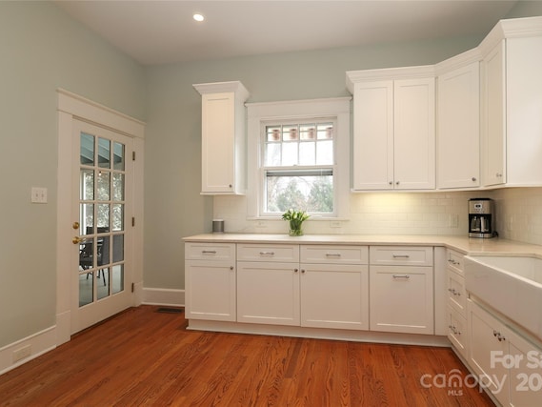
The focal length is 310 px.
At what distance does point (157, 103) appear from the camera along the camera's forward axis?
12.8 ft

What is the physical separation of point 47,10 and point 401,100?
10.6 feet

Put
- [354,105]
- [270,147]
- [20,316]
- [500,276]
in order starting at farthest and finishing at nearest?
1. [270,147]
2. [354,105]
3. [20,316]
4. [500,276]

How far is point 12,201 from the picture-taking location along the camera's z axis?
2.38 metres

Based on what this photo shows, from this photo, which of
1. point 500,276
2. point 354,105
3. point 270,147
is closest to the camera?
point 500,276

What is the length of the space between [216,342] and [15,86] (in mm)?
2621

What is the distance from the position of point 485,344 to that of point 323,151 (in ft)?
7.56

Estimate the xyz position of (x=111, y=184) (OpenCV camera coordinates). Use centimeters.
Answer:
(-175, -21, 345)

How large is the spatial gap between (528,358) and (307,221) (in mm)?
2247

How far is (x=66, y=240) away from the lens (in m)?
2.85

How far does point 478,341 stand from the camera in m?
1.88

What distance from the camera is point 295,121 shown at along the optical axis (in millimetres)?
3487

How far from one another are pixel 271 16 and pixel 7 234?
2.83 m

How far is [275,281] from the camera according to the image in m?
2.85

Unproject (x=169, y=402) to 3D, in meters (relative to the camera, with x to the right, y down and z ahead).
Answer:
(-0.63, 1.23, 1.91)

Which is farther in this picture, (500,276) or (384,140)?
(384,140)

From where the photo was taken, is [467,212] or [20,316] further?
[467,212]

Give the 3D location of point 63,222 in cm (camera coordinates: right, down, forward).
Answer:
(-185, 17, 282)

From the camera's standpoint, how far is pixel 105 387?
210 cm

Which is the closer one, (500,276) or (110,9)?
(500,276)

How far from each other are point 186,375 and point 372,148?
250 cm

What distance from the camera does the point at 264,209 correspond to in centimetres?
358

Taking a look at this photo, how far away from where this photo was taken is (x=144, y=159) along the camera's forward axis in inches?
153
